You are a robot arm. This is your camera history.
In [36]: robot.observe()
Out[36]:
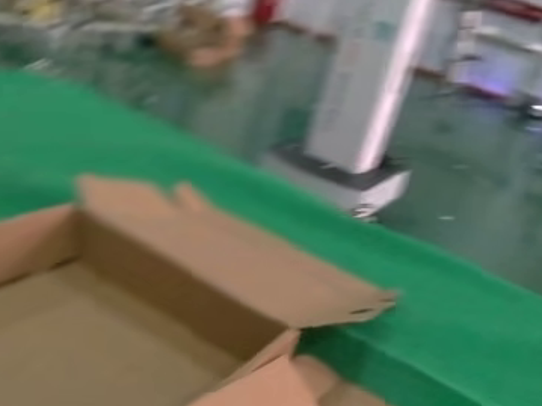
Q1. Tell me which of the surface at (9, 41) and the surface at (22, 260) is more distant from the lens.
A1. the surface at (9, 41)

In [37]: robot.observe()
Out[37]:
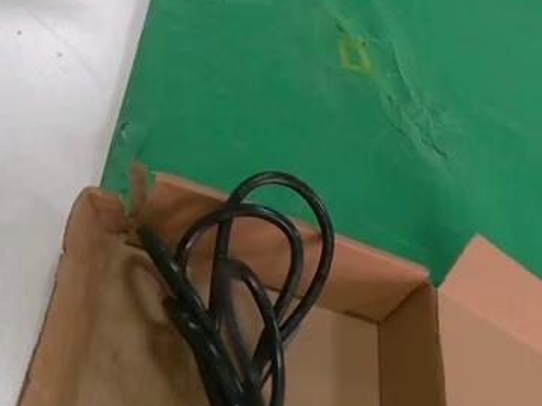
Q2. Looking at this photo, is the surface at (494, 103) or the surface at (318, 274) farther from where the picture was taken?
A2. the surface at (494, 103)

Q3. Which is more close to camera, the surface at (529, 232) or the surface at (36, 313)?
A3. the surface at (36, 313)

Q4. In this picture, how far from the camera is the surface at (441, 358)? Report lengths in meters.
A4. 0.33 m

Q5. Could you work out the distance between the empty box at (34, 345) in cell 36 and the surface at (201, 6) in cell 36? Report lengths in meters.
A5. 4.93 m

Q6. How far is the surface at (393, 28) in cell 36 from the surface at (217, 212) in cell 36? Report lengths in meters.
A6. 1.88 m

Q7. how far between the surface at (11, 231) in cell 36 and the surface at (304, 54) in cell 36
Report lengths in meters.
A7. 5.59 m

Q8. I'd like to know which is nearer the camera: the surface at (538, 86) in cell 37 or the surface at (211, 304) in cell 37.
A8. the surface at (211, 304) in cell 37

